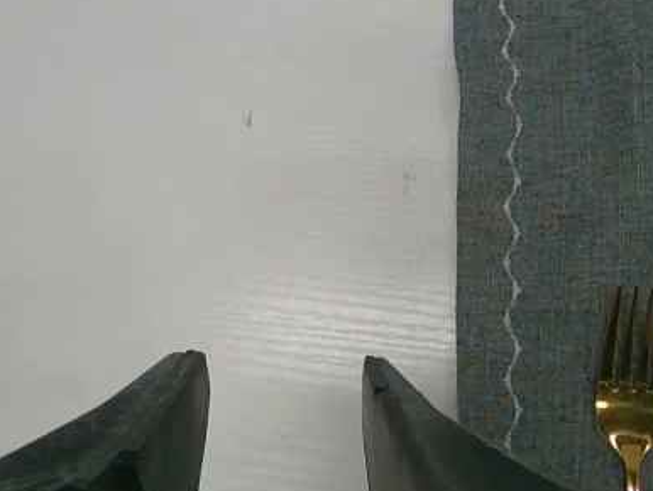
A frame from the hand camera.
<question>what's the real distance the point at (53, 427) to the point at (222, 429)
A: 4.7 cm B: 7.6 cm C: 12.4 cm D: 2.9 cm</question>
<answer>B: 7.6 cm</answer>
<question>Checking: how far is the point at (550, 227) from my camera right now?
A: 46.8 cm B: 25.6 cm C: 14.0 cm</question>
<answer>B: 25.6 cm</answer>
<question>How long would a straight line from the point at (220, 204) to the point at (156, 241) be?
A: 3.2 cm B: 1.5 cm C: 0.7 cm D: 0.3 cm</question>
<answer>A: 3.2 cm</answer>
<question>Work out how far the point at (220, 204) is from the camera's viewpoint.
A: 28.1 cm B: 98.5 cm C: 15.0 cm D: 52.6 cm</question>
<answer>A: 28.1 cm</answer>
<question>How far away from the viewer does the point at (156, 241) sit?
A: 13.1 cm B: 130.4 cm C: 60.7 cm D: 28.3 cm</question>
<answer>D: 28.3 cm</answer>
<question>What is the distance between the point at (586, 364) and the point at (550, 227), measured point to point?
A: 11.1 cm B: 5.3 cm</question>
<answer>B: 5.3 cm</answer>
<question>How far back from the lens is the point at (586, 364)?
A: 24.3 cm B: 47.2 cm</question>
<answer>A: 24.3 cm</answer>
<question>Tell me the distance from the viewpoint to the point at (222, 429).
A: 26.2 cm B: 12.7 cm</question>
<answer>A: 26.2 cm</answer>
